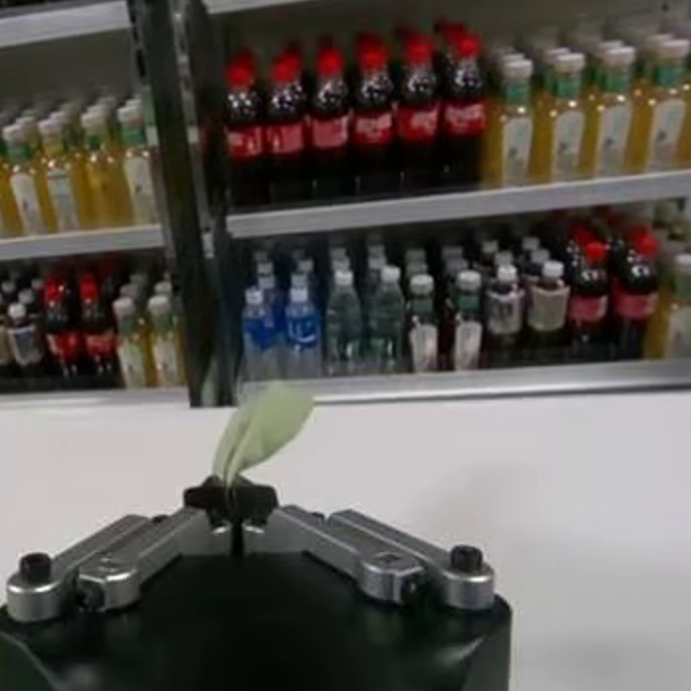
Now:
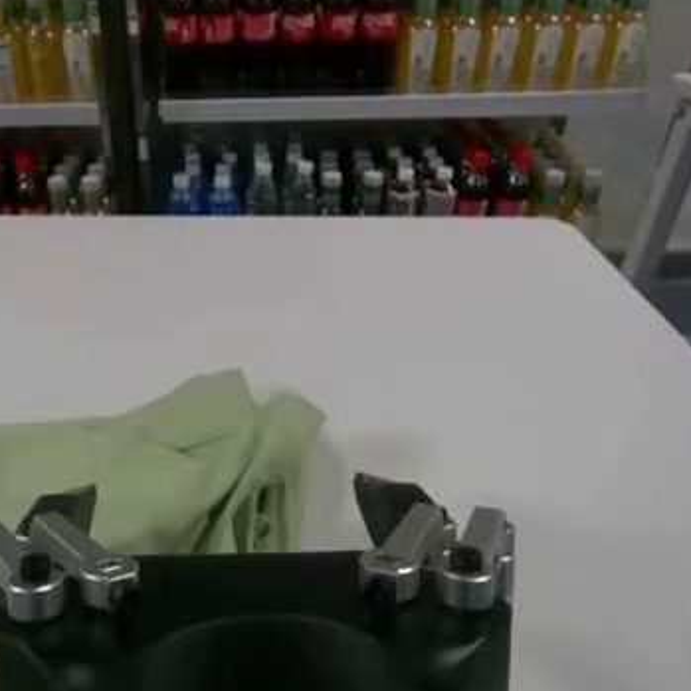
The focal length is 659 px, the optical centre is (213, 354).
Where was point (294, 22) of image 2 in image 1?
[368, 124]
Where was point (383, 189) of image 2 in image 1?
[481, 291]
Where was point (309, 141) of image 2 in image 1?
[392, 241]
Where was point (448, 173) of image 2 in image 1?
[557, 269]
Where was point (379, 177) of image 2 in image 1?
[475, 278]
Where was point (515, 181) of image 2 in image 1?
[639, 272]
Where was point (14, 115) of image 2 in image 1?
[77, 242]
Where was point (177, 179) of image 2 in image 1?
[249, 295]
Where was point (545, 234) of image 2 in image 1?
out of view
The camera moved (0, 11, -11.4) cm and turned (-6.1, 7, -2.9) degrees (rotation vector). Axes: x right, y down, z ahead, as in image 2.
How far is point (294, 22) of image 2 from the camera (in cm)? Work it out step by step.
In image 1: (368, 124)
Lens distortion: small
Corrected for the turn = (368, 124) rotated by (6.1, -7, 2.9) degrees = (303, 55)
Parallax in y = 55 - 22 = 33 px
Pixels from centre = 55 - 354 = -299 px
Depth = (focal length * move down - pixels from centre * move ahead) / parallax = (659 * 11 - (-299) * (-11.4)) / 33 = (7249 - 3408.6) / 33 = 3840.4 / 33 = 116.4 cm
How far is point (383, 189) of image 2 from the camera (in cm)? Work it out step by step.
In image 1: (481, 291)
Lens distortion: small
Corrected for the turn = (481, 291) rotated by (6.1, -7, 2.9) degrees = (399, 235)
Parallax in y = 235 - 189 = 46 px
Pixels from centre = 235 - 354 = -119 px
Depth = (focal length * move down - pixels from centre * move ahead) / parallax = (659 * 11 - (-119) * (-11.4)) / 46 = (7249 - 1356.6) / 46 = 5892.4 / 46 = 128.1 cm
